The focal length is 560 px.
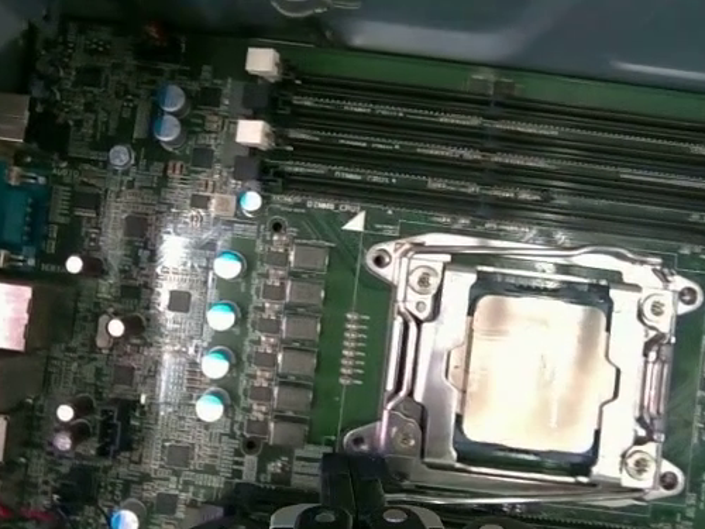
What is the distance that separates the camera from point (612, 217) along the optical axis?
0.177 metres

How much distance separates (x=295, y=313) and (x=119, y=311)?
54 mm

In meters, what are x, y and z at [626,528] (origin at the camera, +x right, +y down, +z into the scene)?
(0.084, 0.081, 0.175)

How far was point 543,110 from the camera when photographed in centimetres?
17.6

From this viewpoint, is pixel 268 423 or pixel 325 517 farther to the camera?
pixel 268 423

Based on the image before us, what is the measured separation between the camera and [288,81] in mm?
164

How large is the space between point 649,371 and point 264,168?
0.129m

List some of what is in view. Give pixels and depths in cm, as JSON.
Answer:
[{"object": "motherboard", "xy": [148, 342], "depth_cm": 16.7}, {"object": "cpu", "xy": [530, 371], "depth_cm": 16.7}]

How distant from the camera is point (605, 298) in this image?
172mm

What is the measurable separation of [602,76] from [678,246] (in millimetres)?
58

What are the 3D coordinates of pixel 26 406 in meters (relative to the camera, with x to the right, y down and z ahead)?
(-0.097, 0.042, 0.158)

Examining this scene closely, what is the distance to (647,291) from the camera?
0.174m

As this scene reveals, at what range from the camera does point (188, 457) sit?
0.547ft

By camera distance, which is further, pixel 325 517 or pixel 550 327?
pixel 550 327

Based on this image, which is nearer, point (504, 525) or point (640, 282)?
point (504, 525)

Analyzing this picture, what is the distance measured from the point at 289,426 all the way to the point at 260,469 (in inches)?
0.67

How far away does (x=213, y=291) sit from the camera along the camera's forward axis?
0.553 ft

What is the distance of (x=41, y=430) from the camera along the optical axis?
16.2 centimetres
